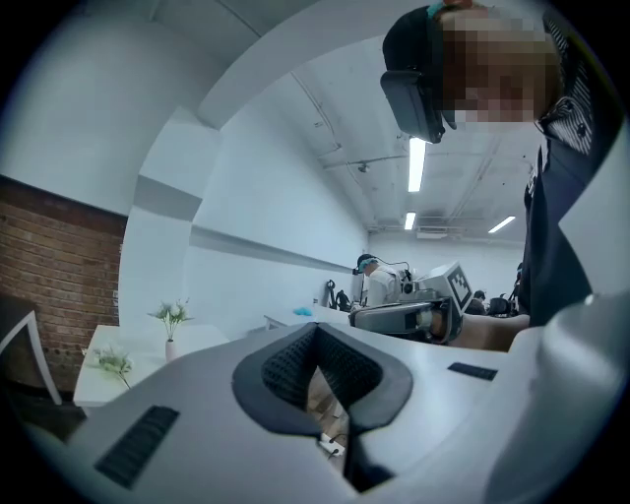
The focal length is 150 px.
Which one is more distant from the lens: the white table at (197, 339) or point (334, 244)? point (334, 244)
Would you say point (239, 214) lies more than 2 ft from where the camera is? yep
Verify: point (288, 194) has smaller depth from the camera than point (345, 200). yep
